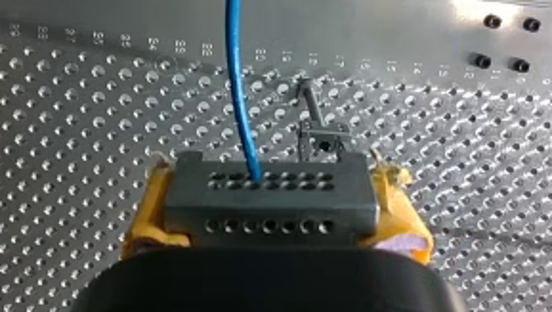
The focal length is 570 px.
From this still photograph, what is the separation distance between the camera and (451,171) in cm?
46.5

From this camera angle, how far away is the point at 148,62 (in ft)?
1.394

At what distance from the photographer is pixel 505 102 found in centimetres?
44.5

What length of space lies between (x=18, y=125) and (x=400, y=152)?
299 mm

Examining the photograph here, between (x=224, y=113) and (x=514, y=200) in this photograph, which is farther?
(x=514, y=200)

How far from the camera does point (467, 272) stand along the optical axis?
1.644 ft

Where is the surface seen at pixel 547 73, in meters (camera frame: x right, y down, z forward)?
(0.206, -0.062, 0.438)

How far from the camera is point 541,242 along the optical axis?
0.492 m

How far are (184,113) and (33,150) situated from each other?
12.3 centimetres

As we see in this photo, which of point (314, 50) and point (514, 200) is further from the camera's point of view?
point (514, 200)

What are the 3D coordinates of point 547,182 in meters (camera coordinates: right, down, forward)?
(0.222, 0.022, 0.472)

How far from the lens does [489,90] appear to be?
0.442m

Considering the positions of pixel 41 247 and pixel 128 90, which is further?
pixel 41 247

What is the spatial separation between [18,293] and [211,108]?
0.785 ft

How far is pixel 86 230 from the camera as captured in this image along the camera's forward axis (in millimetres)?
475

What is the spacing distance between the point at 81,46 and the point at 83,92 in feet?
0.114

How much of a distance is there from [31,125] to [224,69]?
6.11 inches

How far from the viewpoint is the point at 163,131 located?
1.460 ft

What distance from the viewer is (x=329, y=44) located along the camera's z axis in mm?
426

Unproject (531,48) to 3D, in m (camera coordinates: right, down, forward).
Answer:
(0.191, -0.080, 0.431)

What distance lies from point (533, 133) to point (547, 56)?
0.199 ft
